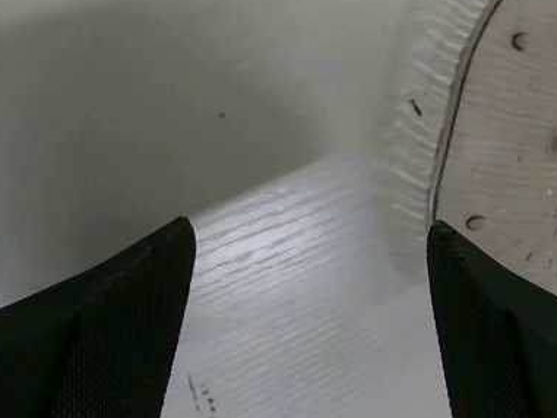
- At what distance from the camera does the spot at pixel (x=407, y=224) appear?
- approximately 0.190 m
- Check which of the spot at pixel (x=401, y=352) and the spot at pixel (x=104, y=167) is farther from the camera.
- the spot at pixel (x=401, y=352)
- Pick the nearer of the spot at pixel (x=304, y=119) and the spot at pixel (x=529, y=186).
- the spot at pixel (x=304, y=119)
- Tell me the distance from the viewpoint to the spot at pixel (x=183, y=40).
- approximately 0.144 m
